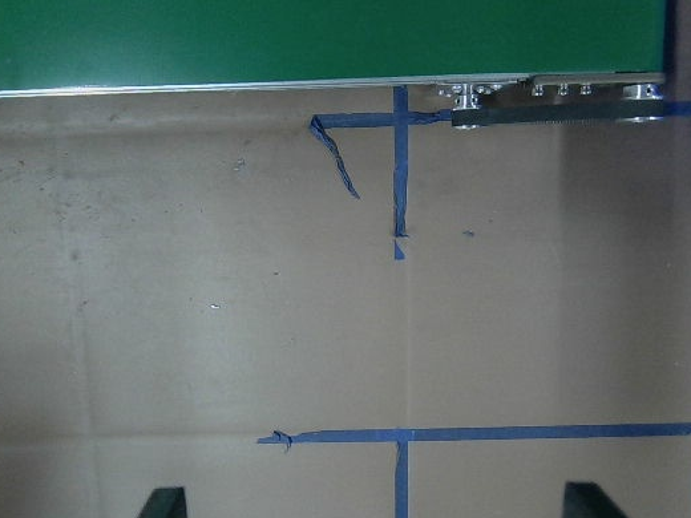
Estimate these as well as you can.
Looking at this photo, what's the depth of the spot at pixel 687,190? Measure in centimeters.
45.5 centimeters
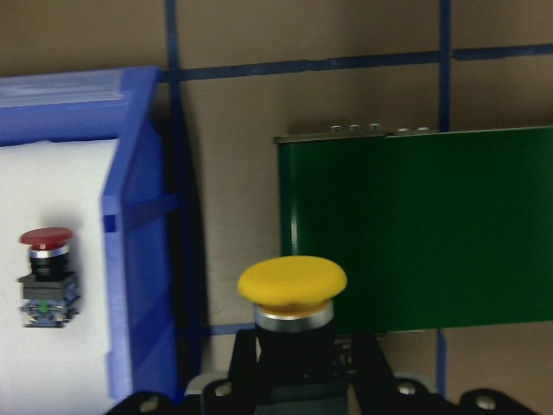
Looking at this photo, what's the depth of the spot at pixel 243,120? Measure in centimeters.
36.2 centimeters
